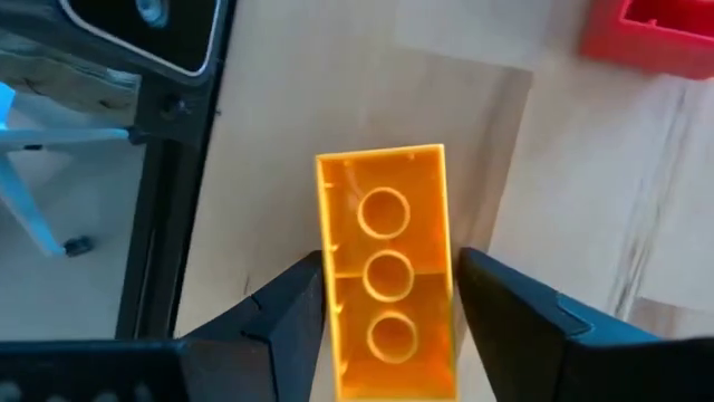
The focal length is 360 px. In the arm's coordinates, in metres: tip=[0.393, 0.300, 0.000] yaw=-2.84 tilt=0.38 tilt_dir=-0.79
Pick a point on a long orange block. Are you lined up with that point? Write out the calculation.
Long orange block: at (383, 184)
Going straight down, the gripper lands at: (397, 264)
Gap right in the picture: about -0.002 m
Gap up in the picture: about 0.023 m
Picture right, in the arm's axes = (cos(yaw), sin(yaw)) = (cos(-2.84), sin(-2.84)) = (-0.955, -0.297)
Picture up, in the arm's axes = (-sin(yaw), cos(yaw)) = (0.297, -0.955)
Move = gap right * picture right + gap up * picture up = -0.002 * (-0.955, -0.297) + 0.023 * (0.297, -0.955) = (0.009, -0.021) m
New position = tip + move = (0.393, 0.300) + (0.009, -0.021) = (0.402, 0.279) m
Length of the move = sqrt(0.009^2 + (-0.021)^2) = 0.023 m
Lined up (within 0.02 m)? 0.023 >= 0.02, so no
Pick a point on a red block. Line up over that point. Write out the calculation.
Red block: at (645, 34)
Going straight down, the gripper lands at: (397, 264)
Gap right in the picture: about 0.059 m
Gap up in the picture: about 0.058 m
Picture right, in the arm's axes = (cos(yaw), sin(yaw)) = (cos(-2.84), sin(-2.84)) = (-0.955, -0.297)
Picture up, in the arm's axes = (-sin(yaw), cos(yaw)) = (0.297, -0.955)
Move = gap right * picture right + gap up * picture up = 0.059 * (-0.955, -0.297) + 0.058 * (0.297, -0.955) = (-0.039, -0.073) m
New position = tip + move = (0.393, 0.300) + (-0.039, -0.073) = (0.354, 0.227) m
Length of the move = sqrt((-0.039)^2 + (-0.073)^2) = 0.083 m
Lined up already (within 0.02 m)? 0.083 >= 0.02, so no
